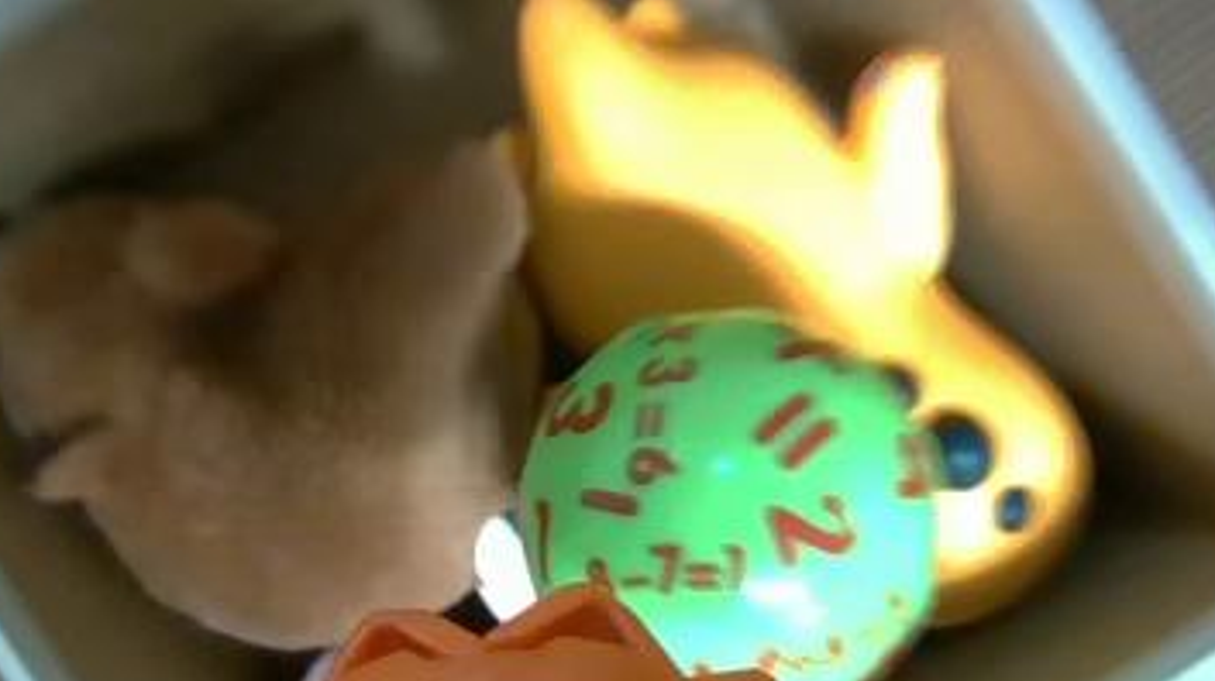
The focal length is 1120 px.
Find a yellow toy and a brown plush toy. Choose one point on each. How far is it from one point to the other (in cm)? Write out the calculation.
Yellow toy: pixel (710, 204), depth ≈ 20.0 cm
Brown plush toy: pixel (273, 380), depth ≈ 18.7 cm
Offset in the image plane ≈ 8.2 cm
Depth offset = 20.0 - 18.7 = 1.3 cm
Distance = sqrt(offset in the image plane^2 + depth offset^2) = sqrt(8.2^2 + 1.3^2) = 8.3 cm
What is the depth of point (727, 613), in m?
0.152
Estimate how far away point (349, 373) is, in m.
0.186
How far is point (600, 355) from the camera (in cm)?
16.5
